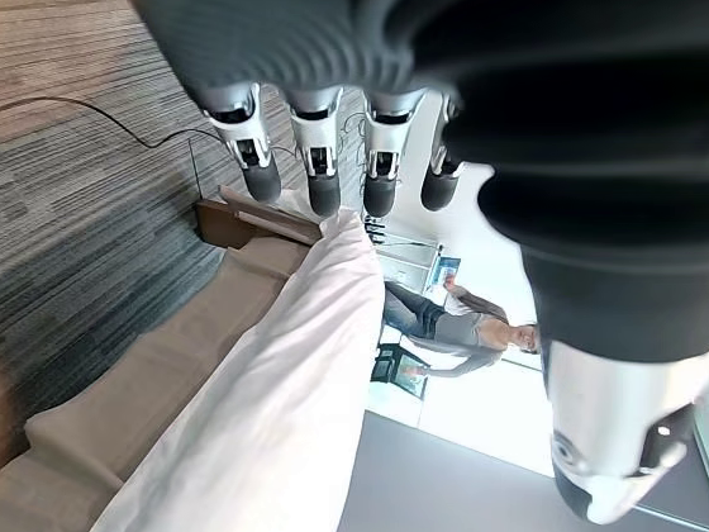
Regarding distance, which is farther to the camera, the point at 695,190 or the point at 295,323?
the point at 295,323

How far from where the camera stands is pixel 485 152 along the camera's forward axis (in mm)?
71

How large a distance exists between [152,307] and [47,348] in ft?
0.849

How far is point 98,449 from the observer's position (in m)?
0.543

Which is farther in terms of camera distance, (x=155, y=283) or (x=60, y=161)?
(x=155, y=283)

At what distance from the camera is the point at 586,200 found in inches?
2.70

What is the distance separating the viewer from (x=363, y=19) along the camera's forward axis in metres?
0.067

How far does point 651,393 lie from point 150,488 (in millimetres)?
563

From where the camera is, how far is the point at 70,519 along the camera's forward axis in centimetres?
49.0

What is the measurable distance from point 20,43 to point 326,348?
2.132ft

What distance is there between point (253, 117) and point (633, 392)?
0.416ft

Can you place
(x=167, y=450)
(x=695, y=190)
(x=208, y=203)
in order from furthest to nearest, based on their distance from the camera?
1. (x=208, y=203)
2. (x=167, y=450)
3. (x=695, y=190)

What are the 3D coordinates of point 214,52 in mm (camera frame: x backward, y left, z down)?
(-80, 26, -40)

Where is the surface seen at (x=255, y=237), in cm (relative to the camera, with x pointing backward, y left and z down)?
(-104.3, 25.4, -7.1)

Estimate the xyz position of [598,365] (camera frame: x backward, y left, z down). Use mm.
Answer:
(-94, -61, 25)

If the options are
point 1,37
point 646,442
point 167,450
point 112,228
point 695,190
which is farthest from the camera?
point 112,228

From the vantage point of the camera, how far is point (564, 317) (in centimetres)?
9.1

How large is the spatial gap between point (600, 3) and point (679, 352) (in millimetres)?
80

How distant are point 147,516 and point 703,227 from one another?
0.569 m

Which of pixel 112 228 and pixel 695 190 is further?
pixel 112 228

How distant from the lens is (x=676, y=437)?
114mm

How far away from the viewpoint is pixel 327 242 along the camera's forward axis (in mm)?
899

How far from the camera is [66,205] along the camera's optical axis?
77.3 centimetres
